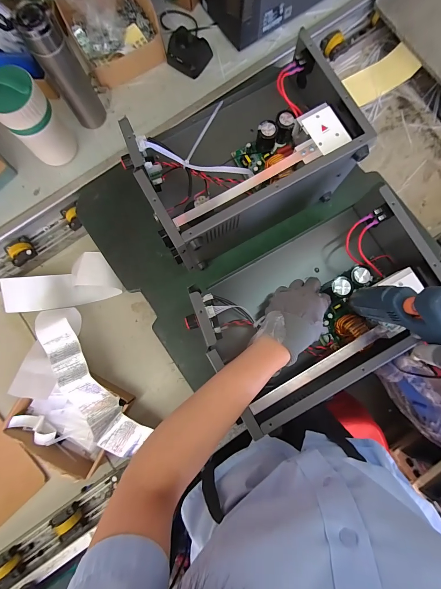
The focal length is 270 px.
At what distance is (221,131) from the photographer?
0.53 m

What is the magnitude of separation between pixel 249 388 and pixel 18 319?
0.62 m

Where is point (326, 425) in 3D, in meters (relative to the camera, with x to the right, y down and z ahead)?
(0.201, 0.248, 0.512)

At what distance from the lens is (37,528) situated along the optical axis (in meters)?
0.58

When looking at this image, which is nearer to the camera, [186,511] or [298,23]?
[186,511]

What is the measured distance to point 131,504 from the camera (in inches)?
10.13

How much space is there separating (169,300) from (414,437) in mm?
1270

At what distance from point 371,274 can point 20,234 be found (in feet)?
2.44

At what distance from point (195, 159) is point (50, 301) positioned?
46.3 cm

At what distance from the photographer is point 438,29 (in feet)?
2.19

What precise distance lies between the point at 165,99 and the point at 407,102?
0.63 m

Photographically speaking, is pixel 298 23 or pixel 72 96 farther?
pixel 298 23

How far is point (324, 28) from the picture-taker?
0.69 meters

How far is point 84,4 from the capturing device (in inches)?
23.95

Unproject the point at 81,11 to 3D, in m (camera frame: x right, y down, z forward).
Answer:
(-0.312, -0.638, 0.615)

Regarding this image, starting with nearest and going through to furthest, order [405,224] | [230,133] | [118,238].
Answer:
[405,224], [230,133], [118,238]

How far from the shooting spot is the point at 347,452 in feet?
1.41

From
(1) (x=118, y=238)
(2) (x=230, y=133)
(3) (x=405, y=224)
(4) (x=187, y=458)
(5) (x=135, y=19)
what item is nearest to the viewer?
(4) (x=187, y=458)

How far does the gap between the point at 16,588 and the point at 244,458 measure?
1.644 feet

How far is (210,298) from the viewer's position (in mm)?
419

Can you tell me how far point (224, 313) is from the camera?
0.48 meters

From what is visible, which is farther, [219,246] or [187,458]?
[219,246]

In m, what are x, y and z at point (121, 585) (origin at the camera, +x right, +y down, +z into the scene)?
(-0.073, 0.214, 0.198)
